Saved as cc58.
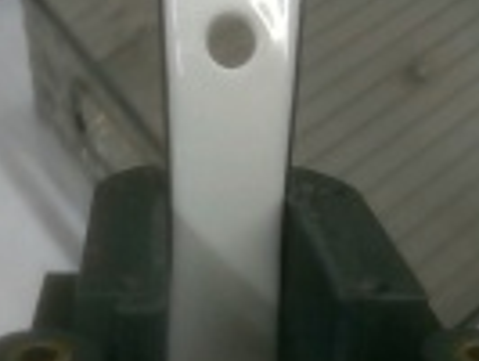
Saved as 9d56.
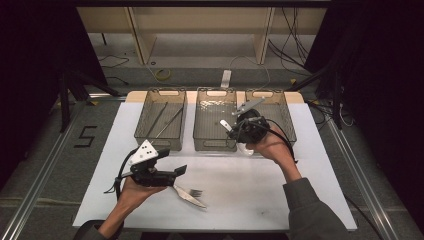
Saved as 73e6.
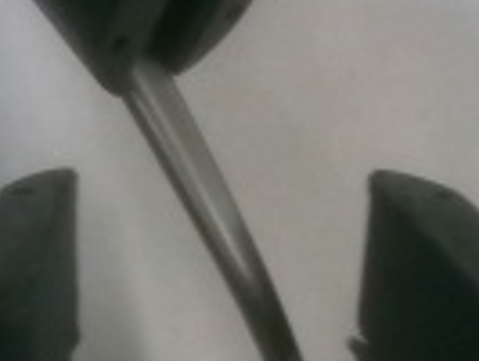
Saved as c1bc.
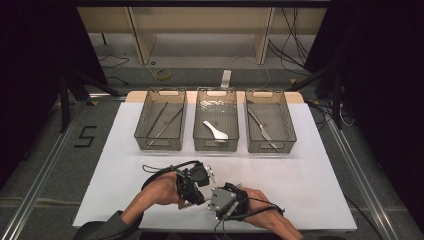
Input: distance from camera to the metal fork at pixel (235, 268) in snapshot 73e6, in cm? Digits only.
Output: 10.5
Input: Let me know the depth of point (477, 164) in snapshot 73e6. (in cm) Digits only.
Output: 19.6
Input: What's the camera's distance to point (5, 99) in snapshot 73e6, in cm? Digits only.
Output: 14.2
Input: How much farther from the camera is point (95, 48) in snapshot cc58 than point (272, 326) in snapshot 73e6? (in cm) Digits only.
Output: 18.1
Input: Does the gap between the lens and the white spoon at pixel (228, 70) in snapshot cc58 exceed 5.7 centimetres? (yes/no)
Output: yes
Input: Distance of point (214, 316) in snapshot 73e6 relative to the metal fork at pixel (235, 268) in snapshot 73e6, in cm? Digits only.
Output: 4.6
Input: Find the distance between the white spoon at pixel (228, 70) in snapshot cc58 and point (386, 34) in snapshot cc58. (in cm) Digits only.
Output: 24.6
